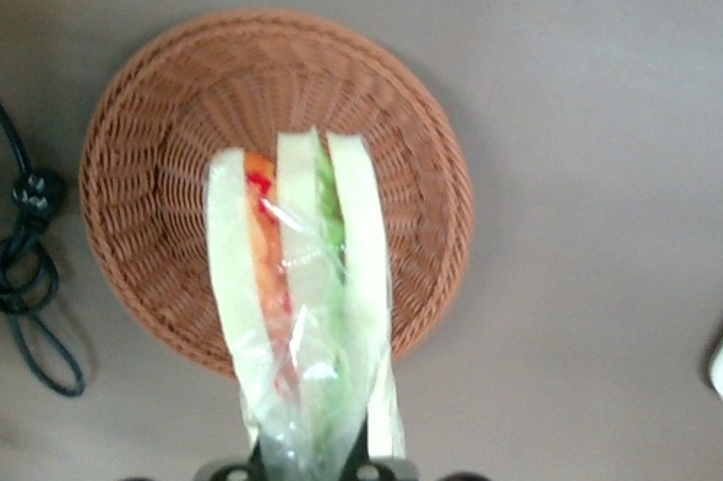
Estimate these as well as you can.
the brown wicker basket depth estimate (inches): 16.6
